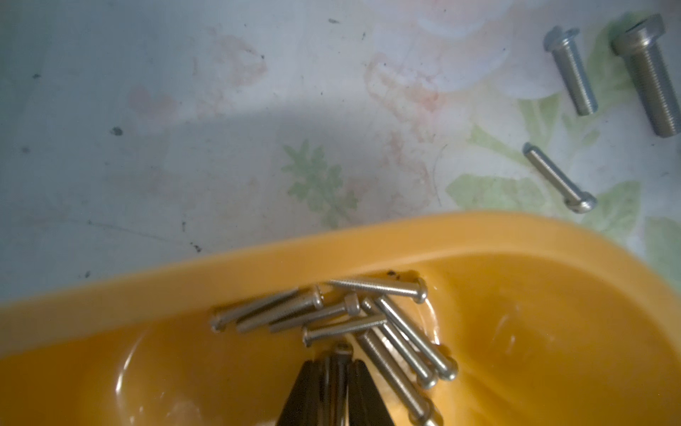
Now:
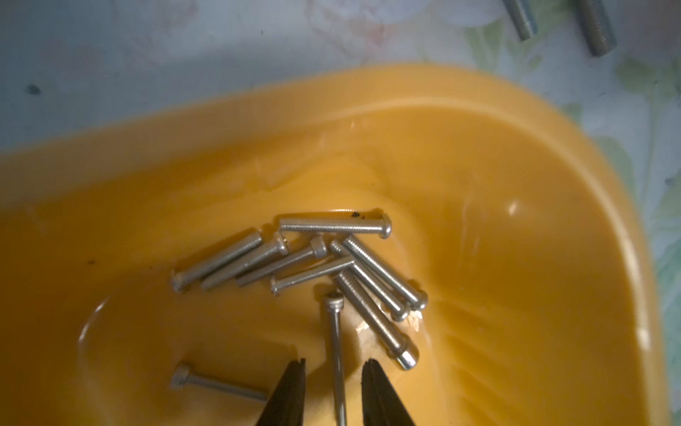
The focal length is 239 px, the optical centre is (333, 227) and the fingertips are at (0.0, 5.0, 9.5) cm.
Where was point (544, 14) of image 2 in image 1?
[605, 91]
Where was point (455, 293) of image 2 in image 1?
[486, 369]
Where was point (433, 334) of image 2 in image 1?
[458, 404]
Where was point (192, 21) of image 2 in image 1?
[261, 80]
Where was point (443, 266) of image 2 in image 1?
[476, 340]
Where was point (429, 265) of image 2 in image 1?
[461, 334]
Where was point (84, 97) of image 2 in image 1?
[157, 140]
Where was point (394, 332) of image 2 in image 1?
[417, 397]
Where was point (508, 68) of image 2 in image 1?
[561, 141]
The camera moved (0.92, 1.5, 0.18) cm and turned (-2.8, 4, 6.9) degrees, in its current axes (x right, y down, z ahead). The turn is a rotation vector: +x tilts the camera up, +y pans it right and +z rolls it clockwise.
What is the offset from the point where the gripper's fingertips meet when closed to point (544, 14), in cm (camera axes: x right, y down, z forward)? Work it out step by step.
Match in image 1: (605, 91)
Lens distortion: small, but non-square pixels can throw off triangulation
Depth by eye ≈ 10.8 cm
Right of the camera ≈ 9.5 cm
Down from the camera ≈ -9.0 cm
Offset = (right, down, depth) - fingertips = (9.5, -9.0, 10.8) - (0.0, 5.0, 9.5) = (9.5, -14.0, 1.3) cm
Would closing now pinch that exact spot? no
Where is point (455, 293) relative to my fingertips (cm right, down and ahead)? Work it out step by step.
Match in image 1: (486, 369)
Lens distortion: small, but non-square pixels can throw off triangulation
Depth by eye ≈ 9.6 cm
Right of the camera ≈ 4.9 cm
Down from the camera ≈ 2.5 cm
Offset = (right, down, depth) - fingertips = (4.9, 2.5, 9.6) - (0.0, 5.0, 9.5) = (4.9, -2.5, 0.1) cm
Would closing now pinch that exact spot? no
